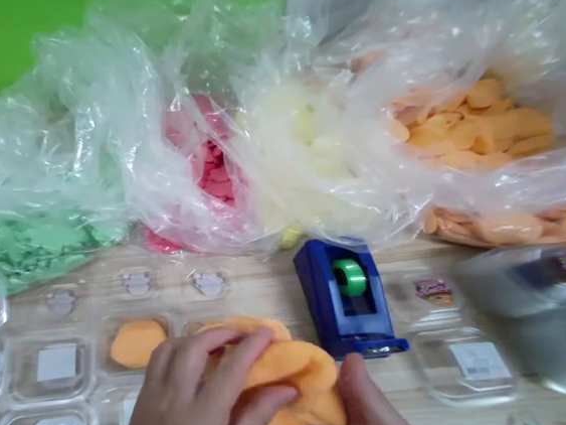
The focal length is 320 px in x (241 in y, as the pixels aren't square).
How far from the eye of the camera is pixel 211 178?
0.427m

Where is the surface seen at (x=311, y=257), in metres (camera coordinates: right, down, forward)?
(0.026, 0.063, 0.334)

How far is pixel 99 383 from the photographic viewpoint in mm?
236

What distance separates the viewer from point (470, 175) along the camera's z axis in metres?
0.366

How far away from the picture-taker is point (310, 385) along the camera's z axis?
0.571ft

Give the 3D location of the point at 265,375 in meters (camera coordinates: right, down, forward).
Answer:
(-0.009, 0.129, 0.177)

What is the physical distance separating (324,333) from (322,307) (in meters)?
0.036

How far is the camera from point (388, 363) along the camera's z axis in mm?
330

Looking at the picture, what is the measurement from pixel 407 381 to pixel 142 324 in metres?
0.272

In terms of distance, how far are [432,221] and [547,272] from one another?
117 millimetres

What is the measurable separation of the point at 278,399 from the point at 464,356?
0.731ft

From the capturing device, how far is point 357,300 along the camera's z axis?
0.308m

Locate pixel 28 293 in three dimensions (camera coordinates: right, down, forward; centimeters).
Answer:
(-29.0, 12.1, 29.1)

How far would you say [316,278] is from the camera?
329 mm

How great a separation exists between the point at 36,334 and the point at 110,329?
7.6cm

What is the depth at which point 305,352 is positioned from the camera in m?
0.181

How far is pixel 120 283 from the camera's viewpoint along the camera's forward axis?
0.327 m
